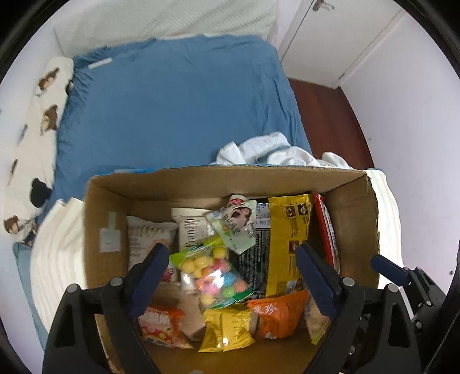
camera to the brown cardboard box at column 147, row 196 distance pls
22.0 centimetres or so.
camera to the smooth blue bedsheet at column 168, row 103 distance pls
66.4 centimetres or so.
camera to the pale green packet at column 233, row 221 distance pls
19.6 centimetres or so.
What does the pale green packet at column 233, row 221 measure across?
Around 5.0 centimetres across.
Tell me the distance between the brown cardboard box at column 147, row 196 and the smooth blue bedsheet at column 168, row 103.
I'd say 62.3 centimetres.
